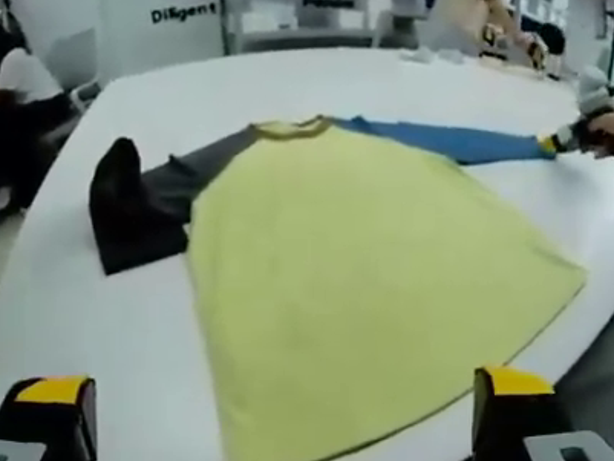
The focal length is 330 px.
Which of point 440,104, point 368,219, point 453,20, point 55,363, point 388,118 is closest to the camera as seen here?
point 55,363

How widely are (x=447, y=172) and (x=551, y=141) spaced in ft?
0.94

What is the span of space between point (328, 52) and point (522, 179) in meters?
0.88

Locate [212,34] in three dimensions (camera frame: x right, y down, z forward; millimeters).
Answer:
(-741, -1595, 2216)

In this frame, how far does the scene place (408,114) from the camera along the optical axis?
0.56 meters

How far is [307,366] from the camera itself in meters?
0.20

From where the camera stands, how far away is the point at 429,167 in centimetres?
40.2

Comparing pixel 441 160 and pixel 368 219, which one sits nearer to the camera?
pixel 368 219

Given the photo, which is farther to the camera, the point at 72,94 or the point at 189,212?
the point at 72,94

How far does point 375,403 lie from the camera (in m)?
0.18

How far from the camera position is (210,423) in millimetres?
170

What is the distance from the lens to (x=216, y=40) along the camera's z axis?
7.411ft

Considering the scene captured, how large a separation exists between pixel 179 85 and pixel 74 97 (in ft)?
3.95

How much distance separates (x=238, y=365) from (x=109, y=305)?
0.13m

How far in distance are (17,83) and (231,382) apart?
2054mm

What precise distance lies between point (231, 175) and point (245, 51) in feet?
7.51

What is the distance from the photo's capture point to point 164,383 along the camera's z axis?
188 millimetres

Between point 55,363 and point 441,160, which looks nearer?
point 55,363

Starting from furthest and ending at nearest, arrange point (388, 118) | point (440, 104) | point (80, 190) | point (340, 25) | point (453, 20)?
point (340, 25)
point (453, 20)
point (440, 104)
point (388, 118)
point (80, 190)

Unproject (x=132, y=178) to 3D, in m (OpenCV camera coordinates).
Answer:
(-0.175, -0.053, 0.291)

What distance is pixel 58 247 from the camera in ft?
0.92

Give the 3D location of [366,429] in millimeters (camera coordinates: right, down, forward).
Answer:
(38, 120, 169)

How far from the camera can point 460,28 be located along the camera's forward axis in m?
1.28
